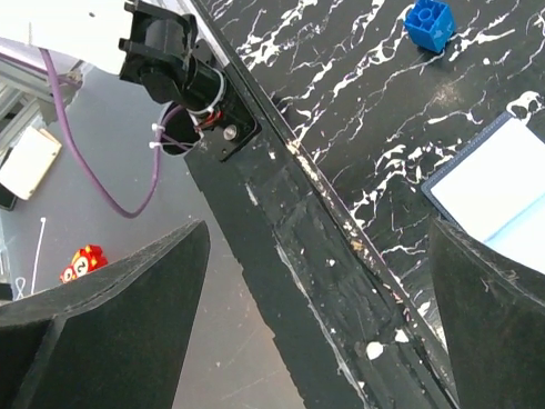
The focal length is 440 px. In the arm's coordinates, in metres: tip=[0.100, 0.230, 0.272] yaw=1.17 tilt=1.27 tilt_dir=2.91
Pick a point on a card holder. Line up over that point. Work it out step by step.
Card holder: at (512, 193)
Where the gripper would land: (467, 294)
Offset right in the picture: about 0.048 m
Offset up in the picture: about 0.078 m
Picture right, in the arm's axes = (cos(yaw), sin(yaw)) = (cos(1.17), sin(1.17)) = (0.390, 0.921)
Picture up, in the arm's axes = (-sin(yaw), cos(yaw)) = (-0.921, 0.390)
Move = offset right * picture right + offset up * picture up = 0.048 * (0.390, 0.921) + 0.078 * (-0.921, 0.390) = (-0.053, 0.075) m
Target = tip + move = (0.100, 0.230) + (-0.053, 0.075) = (0.047, 0.305) m
Length of the move = sqrt((-0.053)^2 + 0.075^2) = 0.092 m
Lined up already (within 0.02 m)? 0.092 >= 0.02, so no
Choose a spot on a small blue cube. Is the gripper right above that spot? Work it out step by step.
Small blue cube: at (430, 25)
Where the gripper would land: (467, 294)
Offset right in the picture: about 0.002 m
Offset up in the picture: about 0.247 m
Picture right, in the arm's axes = (cos(yaw), sin(yaw)) = (cos(1.17), sin(1.17)) = (0.390, 0.921)
Picture up, in the arm's axes = (-sin(yaw), cos(yaw)) = (-0.921, 0.390)
Move = offset right * picture right + offset up * picture up = 0.002 * (0.390, 0.921) + 0.247 * (-0.921, 0.390) = (-0.227, 0.098) m
Target = tip + move = (0.100, 0.230) + (-0.227, 0.098) = (-0.127, 0.328) m
Length of the move = sqrt((-0.227)^2 + 0.098^2) = 0.247 m
Lined up (within 0.02 m)? 0.247 >= 0.02, so no
